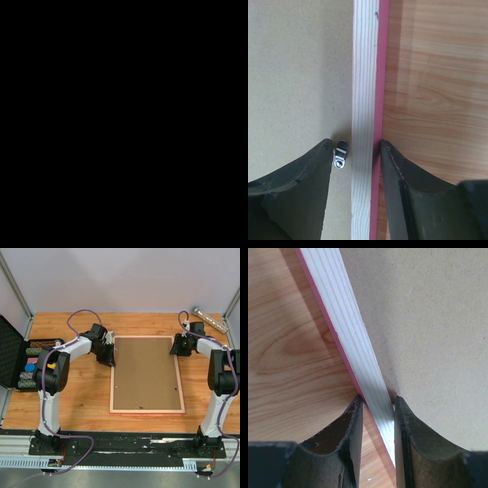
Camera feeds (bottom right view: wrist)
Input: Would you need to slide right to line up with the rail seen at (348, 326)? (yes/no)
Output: No.
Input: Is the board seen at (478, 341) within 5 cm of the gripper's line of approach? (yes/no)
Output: No.
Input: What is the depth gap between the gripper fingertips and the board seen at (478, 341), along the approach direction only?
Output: 41 mm.
